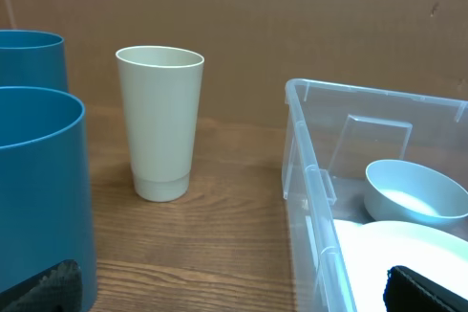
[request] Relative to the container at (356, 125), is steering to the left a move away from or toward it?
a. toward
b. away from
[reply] b. away from
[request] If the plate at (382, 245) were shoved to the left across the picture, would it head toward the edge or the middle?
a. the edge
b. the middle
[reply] b. the middle
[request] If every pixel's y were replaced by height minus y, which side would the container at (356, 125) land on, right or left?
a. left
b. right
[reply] b. right
